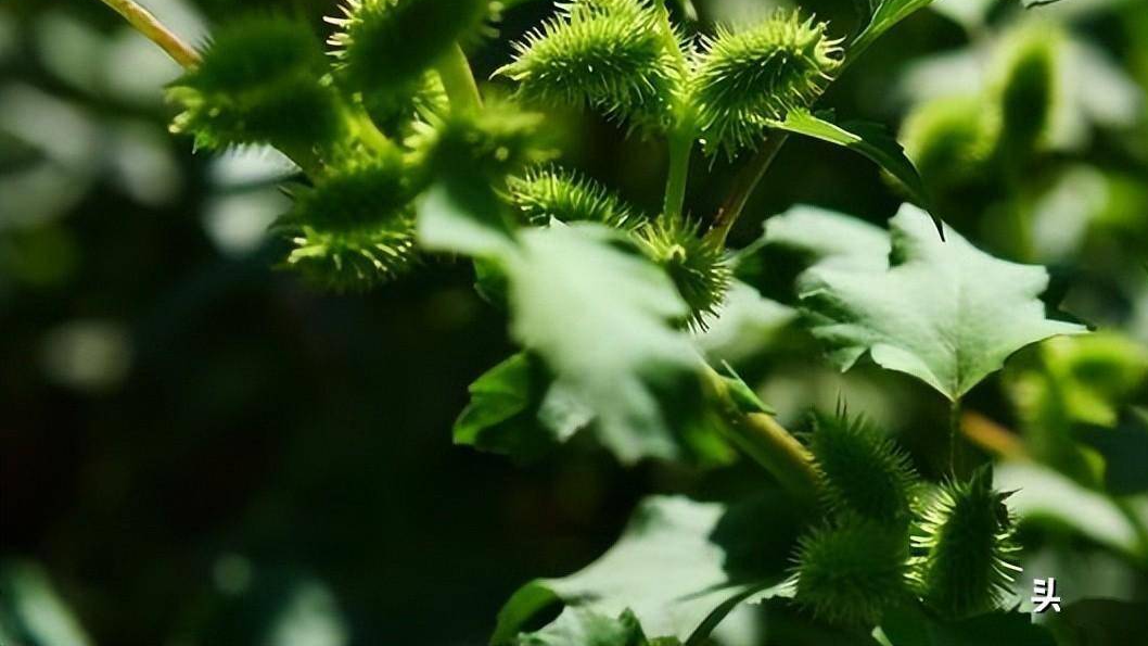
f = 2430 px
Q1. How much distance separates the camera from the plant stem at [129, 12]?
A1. Estimated at 0.311 m.

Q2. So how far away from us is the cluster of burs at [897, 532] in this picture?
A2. Close to 0.302 m.

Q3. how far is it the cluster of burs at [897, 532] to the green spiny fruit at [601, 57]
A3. approx 0.070 m

